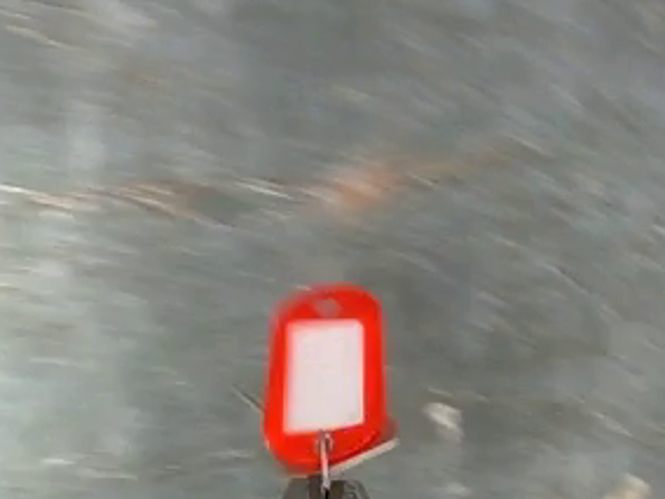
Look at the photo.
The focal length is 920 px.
The spot at pixel 509,303 is how far from the camera, in millimetres?
211
The spot at pixel 216,261 is how far from the camera, in millimetres?
210
The spot at pixel 591,134 is how far from the camera, in millimetres?
211
The spot at pixel 165,277 is how far from the camera, in millimetres?
210
The spot at pixel 422,122 is how far from the camera, in millimetres?
211
The spot at pixel 303,258 is how far from the camera, in millimetres?
210
Distance of the spot at pixel 303,258 relative to the spot at pixel 55,235, in millimetres?
56
Tell me how far it is between the spot at pixel 165,277 and the spot at pixel 509,303. Use millimetres.
79
